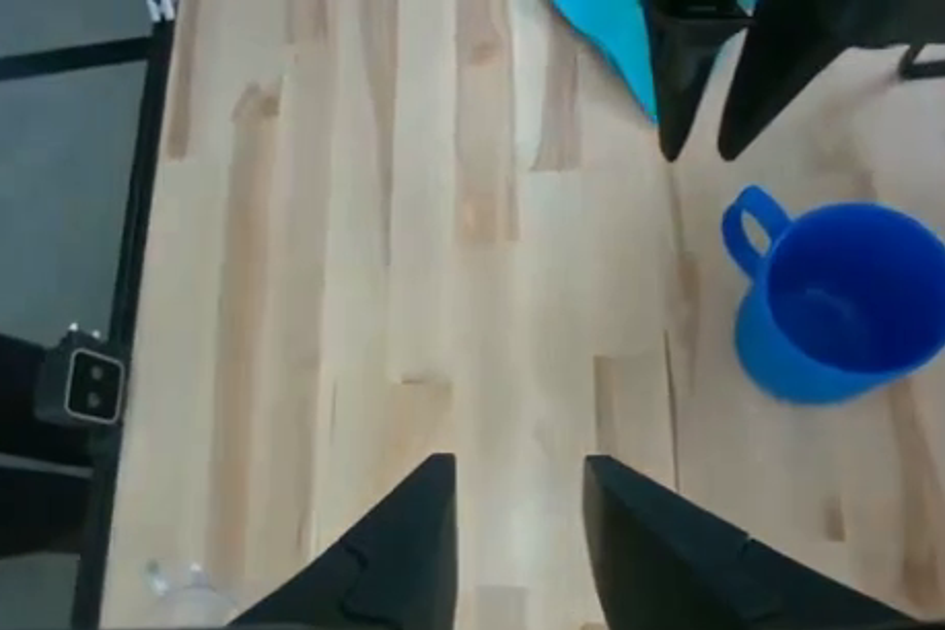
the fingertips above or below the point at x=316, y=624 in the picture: above
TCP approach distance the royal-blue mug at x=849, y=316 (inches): 11.0
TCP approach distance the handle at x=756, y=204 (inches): 10.0
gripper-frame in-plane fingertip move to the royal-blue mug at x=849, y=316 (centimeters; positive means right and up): 20.9, -5.2
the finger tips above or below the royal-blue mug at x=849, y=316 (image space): below
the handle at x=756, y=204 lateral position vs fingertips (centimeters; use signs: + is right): 13.4
